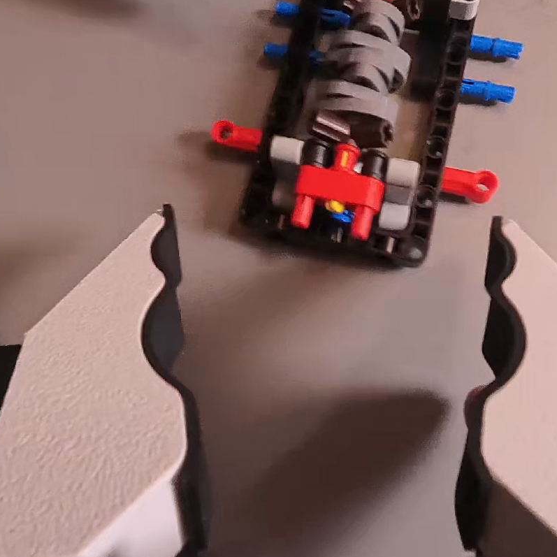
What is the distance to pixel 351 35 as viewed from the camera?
0.158 metres

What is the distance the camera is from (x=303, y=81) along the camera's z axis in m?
0.178

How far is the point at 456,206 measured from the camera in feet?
0.552

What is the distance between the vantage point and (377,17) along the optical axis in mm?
158

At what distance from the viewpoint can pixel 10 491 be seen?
72mm

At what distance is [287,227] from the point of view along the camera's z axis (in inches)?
6.59

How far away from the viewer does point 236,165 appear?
0.183m

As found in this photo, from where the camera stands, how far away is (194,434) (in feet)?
0.256
